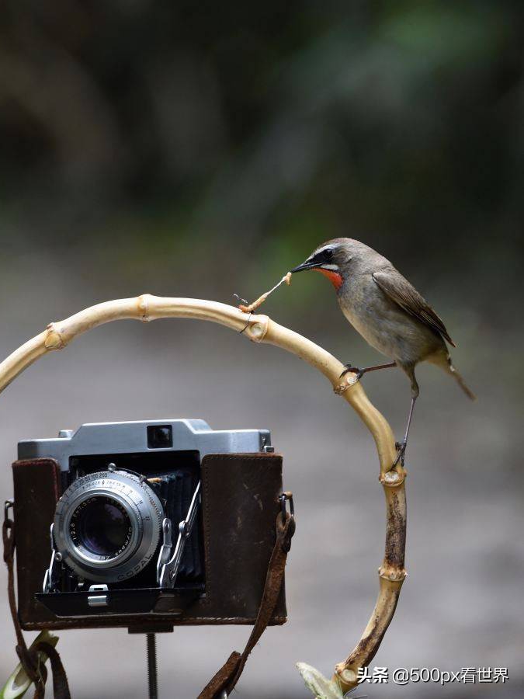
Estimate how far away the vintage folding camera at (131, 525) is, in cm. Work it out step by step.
Opposite edges: (12, 518), (278, 518)
Physical size: about 13.7 cm
Apparent size = 278 - 12 = 266 px
Focal length: about 14270 px
Depth = focal length * physical size / apparent size = 14270 * 13.7 / 266 = 735.0 cm
